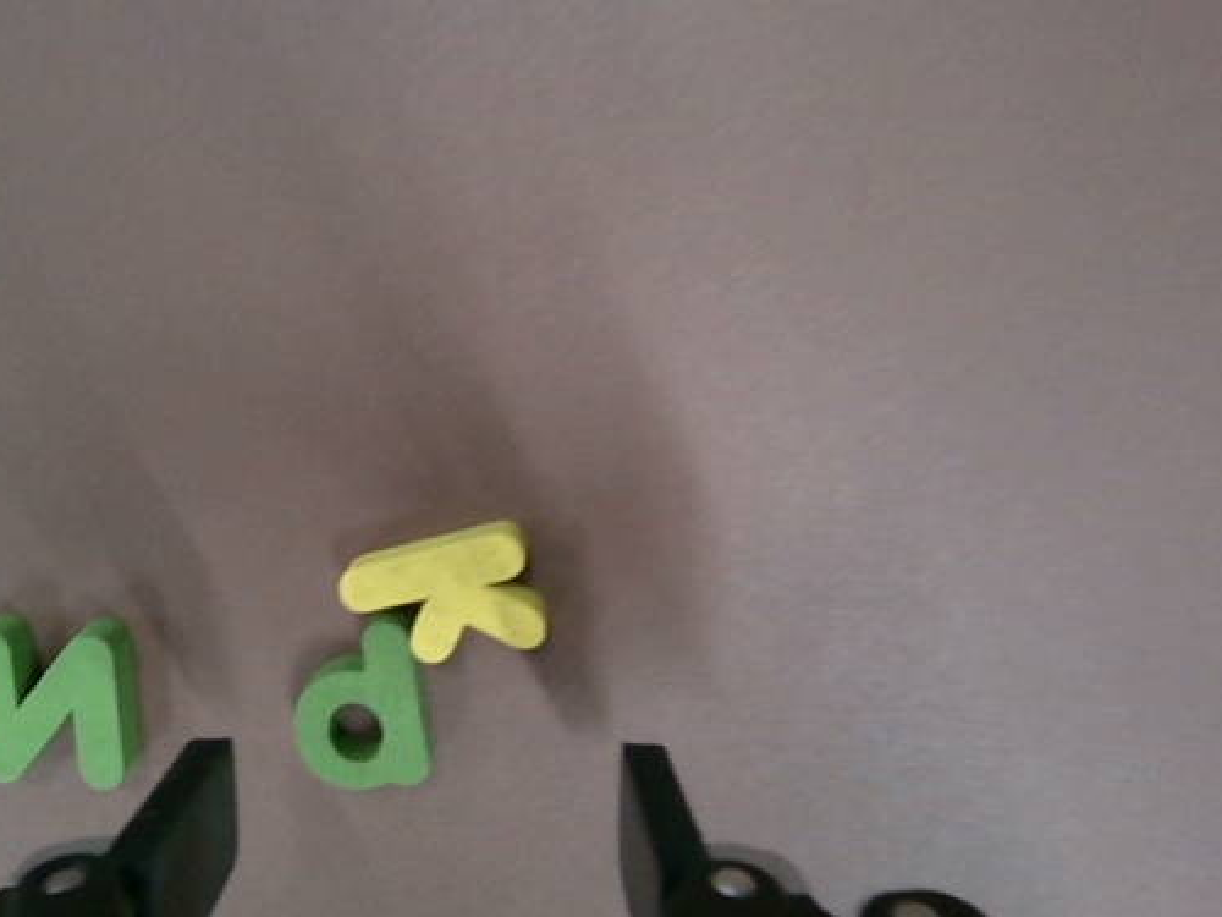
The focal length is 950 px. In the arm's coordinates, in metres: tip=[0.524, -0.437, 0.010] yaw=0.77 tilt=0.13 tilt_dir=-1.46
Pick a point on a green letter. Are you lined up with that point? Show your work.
Green letter: at (360, 715)
Where the gripper would land: (437, 771)
Gap right in the picture ≈ -0.014 m
Gap up in the picture ≈ 0.011 m
Picture right, in the arm's axes = (cos(yaw), sin(yaw)) = (cos(0.77), sin(0.77)) = (0.718, 0.696)
Picture up, in the arm's axes = (-sin(yaw), cos(yaw)) = (-0.696, 0.718)
Move = gap right * picture right + gap up * picture up = -0.014 * (0.718, 0.696) + 0.011 * (-0.696, 0.718) = (-0.018, -0.002) m
Goal = tip + move = (0.524, -0.437) + (-0.018, -0.002) = (0.506, -0.439) m
Distance to move = sqrt((-0.018)^2 + (-0.002)^2) = 0.018 m
Lined up (within 0.02 m)? 0.018 < 0.02, so yes
